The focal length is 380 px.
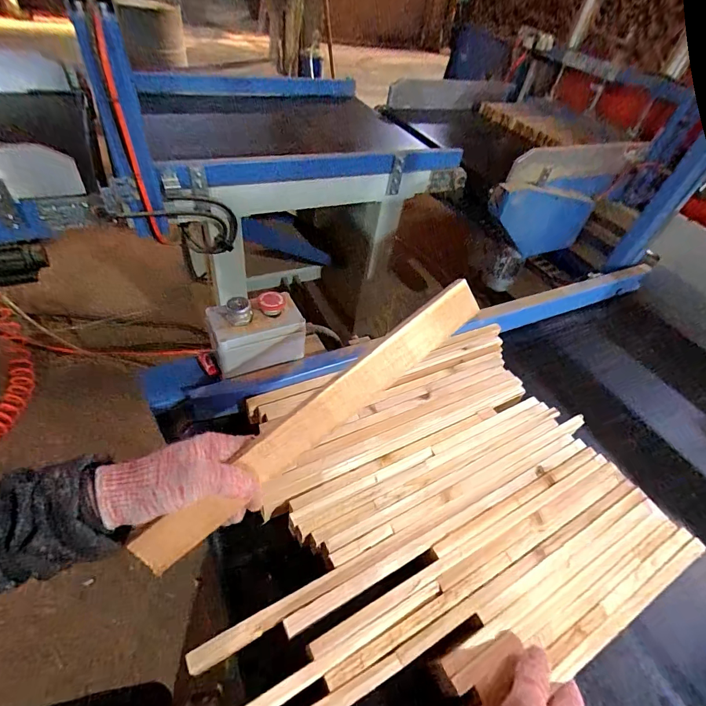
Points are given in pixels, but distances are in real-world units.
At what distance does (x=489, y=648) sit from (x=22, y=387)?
5.992ft

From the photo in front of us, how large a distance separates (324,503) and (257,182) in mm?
947

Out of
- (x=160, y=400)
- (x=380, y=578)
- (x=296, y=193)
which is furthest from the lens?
(x=296, y=193)

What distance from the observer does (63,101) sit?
1.356 meters

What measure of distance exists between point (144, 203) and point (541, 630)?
1.104 metres

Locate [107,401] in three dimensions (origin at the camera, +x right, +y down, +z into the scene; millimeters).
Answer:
(-1007, 198, 1561)

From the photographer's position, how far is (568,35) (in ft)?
6.559

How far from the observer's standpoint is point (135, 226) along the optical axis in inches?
38.76

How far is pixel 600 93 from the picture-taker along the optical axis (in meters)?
1.835

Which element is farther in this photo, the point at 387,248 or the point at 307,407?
the point at 387,248

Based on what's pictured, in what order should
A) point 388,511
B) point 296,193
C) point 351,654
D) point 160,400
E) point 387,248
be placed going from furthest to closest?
point 387,248 > point 296,193 > point 160,400 > point 388,511 > point 351,654

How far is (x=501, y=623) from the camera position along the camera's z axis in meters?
0.404

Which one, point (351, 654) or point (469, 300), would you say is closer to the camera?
point (351, 654)

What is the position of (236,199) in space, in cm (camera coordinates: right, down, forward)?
(-33.2, -43.7, 109.2)

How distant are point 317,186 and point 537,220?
3.017ft

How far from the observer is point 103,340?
1.819 m

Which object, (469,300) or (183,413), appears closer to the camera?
(469,300)

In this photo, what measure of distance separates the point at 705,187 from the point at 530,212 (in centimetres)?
71.8

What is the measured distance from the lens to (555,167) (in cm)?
138.9

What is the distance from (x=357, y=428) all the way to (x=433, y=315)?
196 mm

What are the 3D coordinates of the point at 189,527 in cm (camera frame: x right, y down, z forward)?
(-16.1, 17.2, 37.4)

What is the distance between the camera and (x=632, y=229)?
87.6 cm

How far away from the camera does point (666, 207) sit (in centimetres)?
85.2
